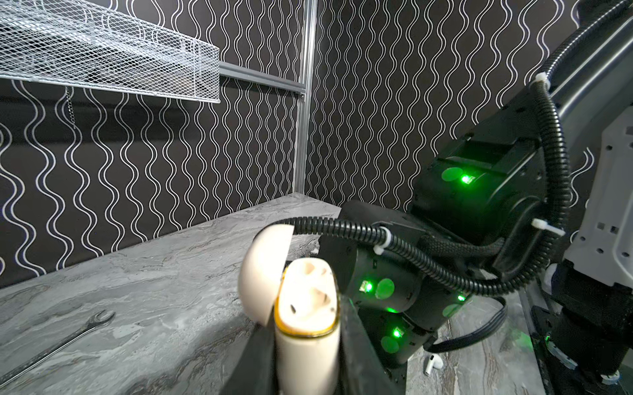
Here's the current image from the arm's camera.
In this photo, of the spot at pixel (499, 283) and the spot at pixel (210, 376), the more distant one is the spot at pixel (499, 283).
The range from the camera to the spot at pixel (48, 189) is 406 millimetres.
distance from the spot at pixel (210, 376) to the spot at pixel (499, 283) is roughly 176 millimetres
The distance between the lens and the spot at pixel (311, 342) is 64 millimetres.
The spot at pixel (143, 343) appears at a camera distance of 296 millimetres.
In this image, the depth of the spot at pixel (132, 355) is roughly 282 millimetres.
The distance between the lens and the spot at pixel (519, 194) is 146 millimetres.
